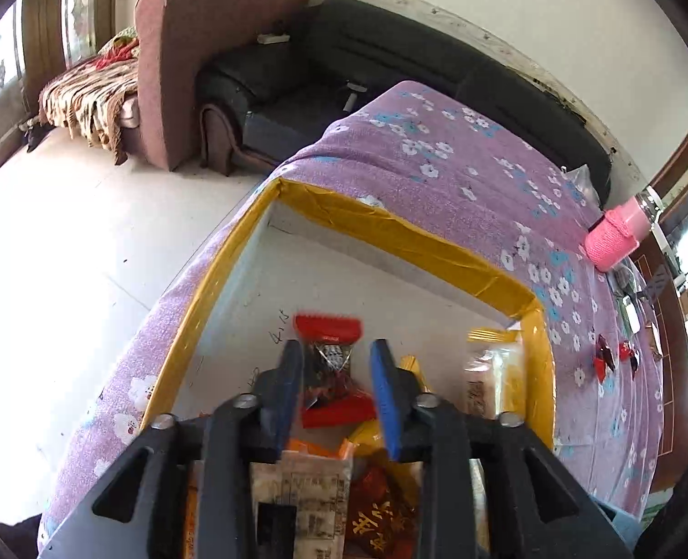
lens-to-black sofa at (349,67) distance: 1.06 m.
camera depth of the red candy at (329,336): 0.14 m.
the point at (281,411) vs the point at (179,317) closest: The point at (281,411).
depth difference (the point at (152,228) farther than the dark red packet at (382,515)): 0.85 m.
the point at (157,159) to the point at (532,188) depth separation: 0.63 m.
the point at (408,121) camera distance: 0.33 m.
